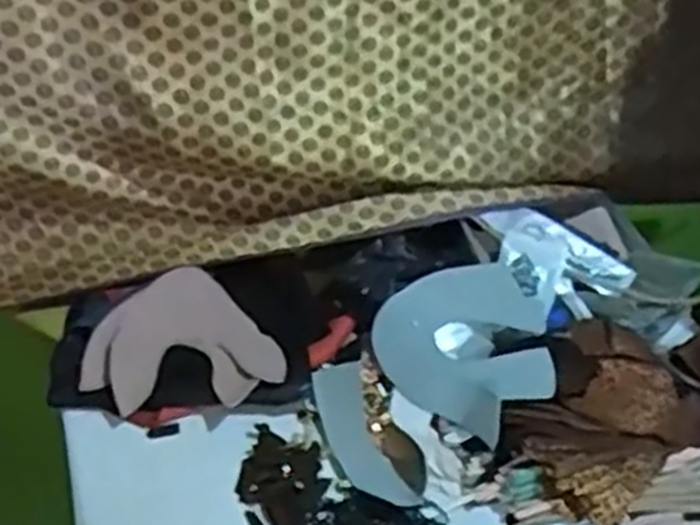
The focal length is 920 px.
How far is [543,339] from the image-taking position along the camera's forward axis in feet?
2.973

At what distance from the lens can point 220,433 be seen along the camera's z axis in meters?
0.861

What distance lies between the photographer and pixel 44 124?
891 mm

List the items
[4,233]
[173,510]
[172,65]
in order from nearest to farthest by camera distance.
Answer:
[173,510], [172,65], [4,233]

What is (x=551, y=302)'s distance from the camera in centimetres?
98.3

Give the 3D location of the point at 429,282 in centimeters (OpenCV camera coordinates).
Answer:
(8.0, 2.0, 93.8)

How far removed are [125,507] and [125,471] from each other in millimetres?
43

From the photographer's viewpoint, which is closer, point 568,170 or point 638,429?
point 638,429

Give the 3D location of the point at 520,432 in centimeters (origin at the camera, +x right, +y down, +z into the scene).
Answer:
(15.3, 15.3, 83.9)

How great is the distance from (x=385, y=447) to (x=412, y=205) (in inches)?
11.28

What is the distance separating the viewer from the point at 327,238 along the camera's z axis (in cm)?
101.9

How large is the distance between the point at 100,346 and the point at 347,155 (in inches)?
12.75

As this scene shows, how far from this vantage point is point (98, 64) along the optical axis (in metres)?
0.859

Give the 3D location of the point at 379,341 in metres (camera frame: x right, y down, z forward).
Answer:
(0.029, 0.077, 0.914)

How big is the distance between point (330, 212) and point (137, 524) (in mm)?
403

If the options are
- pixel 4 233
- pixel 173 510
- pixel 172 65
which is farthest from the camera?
pixel 4 233

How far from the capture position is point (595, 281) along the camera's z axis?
1013 mm

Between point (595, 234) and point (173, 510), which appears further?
point (595, 234)

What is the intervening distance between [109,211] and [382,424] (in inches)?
14.94

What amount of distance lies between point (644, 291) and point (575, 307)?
7.1 centimetres

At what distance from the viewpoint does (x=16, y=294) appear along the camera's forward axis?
3.136 ft

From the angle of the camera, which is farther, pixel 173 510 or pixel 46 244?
pixel 46 244

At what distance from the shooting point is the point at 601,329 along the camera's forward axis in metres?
0.930
